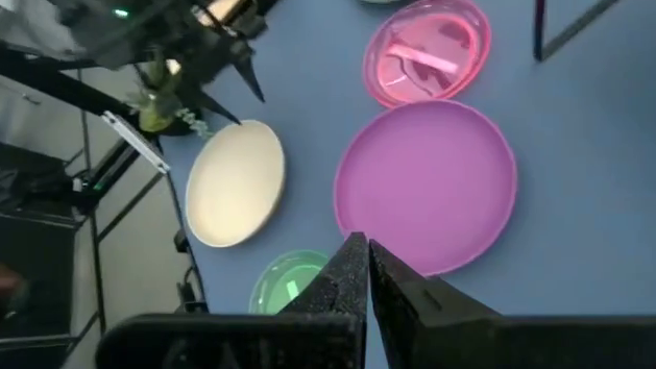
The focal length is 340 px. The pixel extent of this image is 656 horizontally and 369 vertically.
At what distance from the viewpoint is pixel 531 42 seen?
363 mm

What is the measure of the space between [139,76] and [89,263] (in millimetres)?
2397

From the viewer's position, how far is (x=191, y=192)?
0.545m

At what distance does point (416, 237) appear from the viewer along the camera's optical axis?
35.9cm

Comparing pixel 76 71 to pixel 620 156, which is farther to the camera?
pixel 76 71

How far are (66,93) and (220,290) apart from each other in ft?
1.409

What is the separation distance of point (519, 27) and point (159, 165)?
624mm

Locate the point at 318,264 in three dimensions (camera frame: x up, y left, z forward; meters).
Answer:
(-0.098, 0.012, 0.414)

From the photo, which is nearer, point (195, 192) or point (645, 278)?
point (645, 278)

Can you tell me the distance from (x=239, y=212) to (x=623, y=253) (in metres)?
0.439

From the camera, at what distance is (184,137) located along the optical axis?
0.654m

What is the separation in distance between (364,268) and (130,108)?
69.3cm

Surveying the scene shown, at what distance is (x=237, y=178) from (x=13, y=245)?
8.834 ft

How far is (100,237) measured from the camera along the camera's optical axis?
2.427 m

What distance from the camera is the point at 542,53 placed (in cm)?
35.1

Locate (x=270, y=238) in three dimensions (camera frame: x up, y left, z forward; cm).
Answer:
(-7.4, 7.9, 46.7)

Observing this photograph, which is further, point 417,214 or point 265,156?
point 265,156

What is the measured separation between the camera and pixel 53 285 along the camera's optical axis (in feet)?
7.671

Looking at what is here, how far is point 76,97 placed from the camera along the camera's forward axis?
1.910 feet

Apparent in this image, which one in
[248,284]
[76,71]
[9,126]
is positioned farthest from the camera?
[9,126]

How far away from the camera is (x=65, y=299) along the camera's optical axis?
7.692ft

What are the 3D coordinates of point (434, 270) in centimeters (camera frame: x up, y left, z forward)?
(-8.3, -10.3, 32.6)

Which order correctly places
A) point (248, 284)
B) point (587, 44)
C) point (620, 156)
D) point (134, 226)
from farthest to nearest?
point (134, 226) → point (248, 284) → point (587, 44) → point (620, 156)
